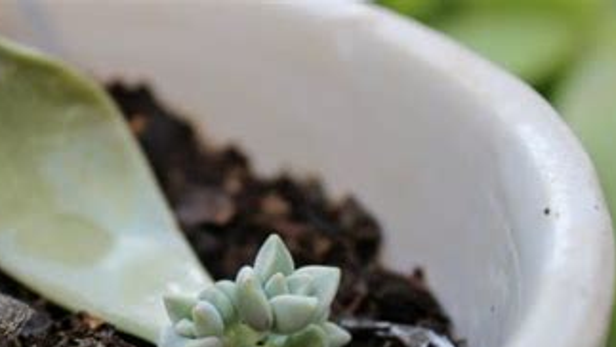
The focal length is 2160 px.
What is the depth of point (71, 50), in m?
0.244
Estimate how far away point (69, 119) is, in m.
0.227
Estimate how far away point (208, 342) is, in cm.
18.3
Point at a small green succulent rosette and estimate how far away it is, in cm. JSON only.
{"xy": [258, 326], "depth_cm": 18.7}
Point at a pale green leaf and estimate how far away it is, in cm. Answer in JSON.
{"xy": [60, 189], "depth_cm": 22.1}
